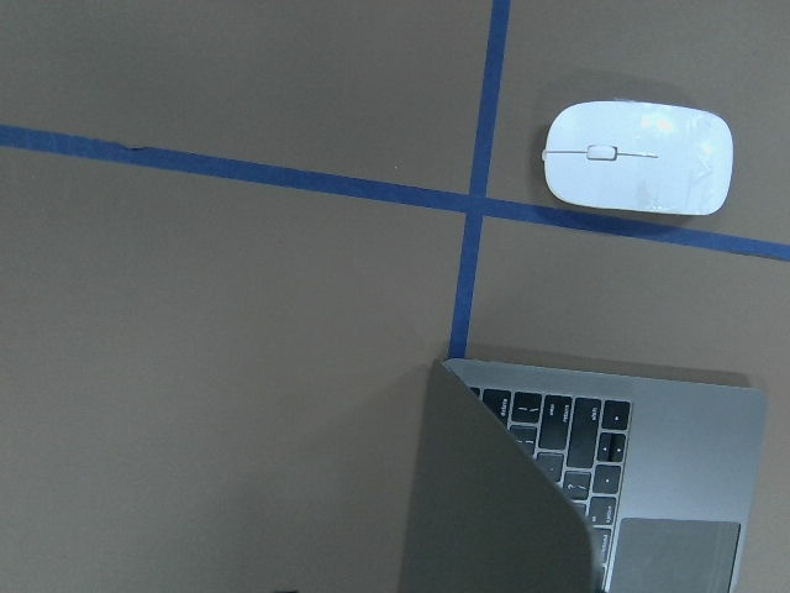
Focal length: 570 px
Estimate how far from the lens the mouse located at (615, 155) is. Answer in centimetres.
31.1
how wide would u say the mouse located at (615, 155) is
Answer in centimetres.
5.8
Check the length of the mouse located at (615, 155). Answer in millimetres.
108
